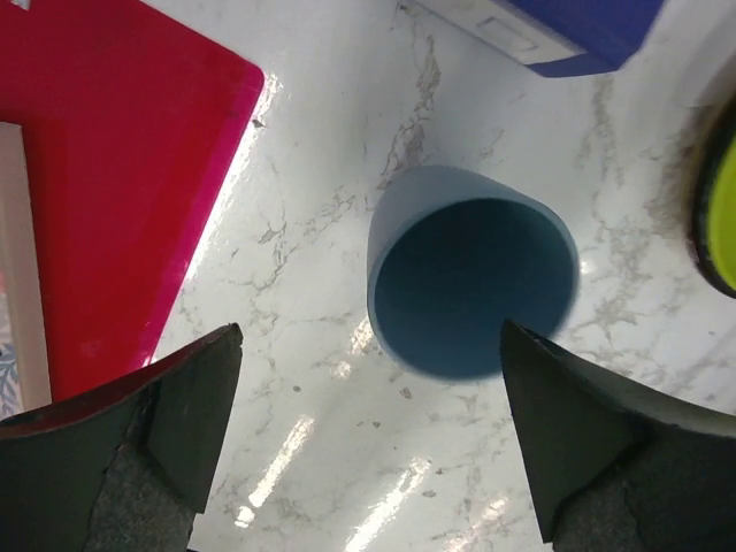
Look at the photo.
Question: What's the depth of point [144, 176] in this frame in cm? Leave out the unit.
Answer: 23.8

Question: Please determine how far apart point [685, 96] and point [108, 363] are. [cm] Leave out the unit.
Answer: 37.3

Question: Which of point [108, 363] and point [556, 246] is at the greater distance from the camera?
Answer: point [108, 363]

